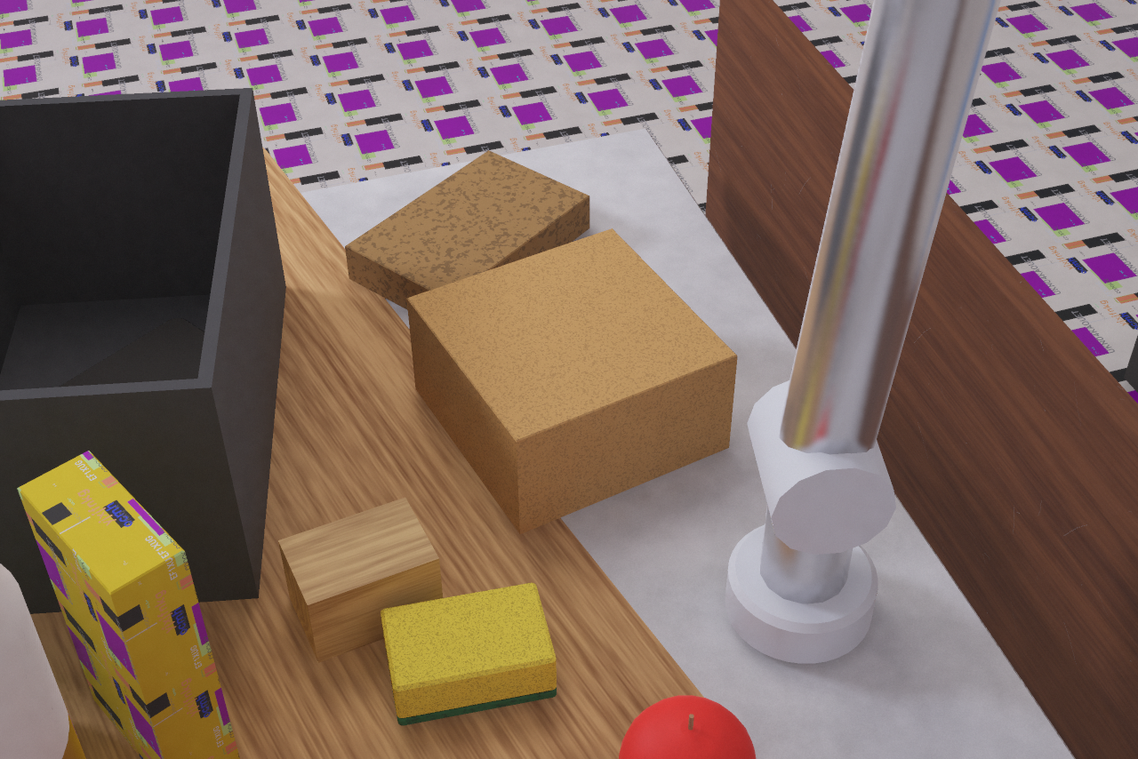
Q: How far does the camera sit from the box at <571, 377>?
1. 221cm 2. 91cm 3. 142cm 4. 59cm
A: 2
Q: distance from camera to the block at <358, 575>?
1. 38cm 2. 84cm
A: 2
Q: Distance between the point at <187, 611> and the box at <571, 377> please
1. 54cm 2. 29cm
A: 2
Q: Relative to the point at <941, 13>, how far back does the point at <187, 611> sit?
1. 53cm 2. 12cm 3. 25cm 4. 115cm
A: 2
Q: Is the point at <623, 436> in excess of 200cm from the lens?
1. No 2. Yes
A: 1
